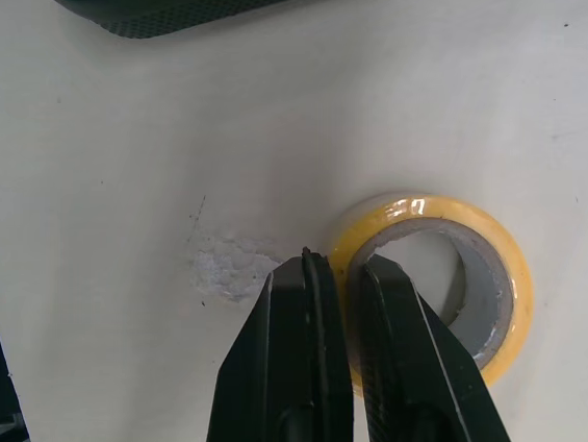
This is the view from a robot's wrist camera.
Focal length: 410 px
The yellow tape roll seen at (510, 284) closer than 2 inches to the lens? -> no
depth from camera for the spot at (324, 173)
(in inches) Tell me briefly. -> 4.0 inches from the camera.
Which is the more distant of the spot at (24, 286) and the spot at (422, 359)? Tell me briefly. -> Farther: the spot at (24, 286)
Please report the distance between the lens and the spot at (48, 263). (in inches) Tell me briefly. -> 4.2 inches.
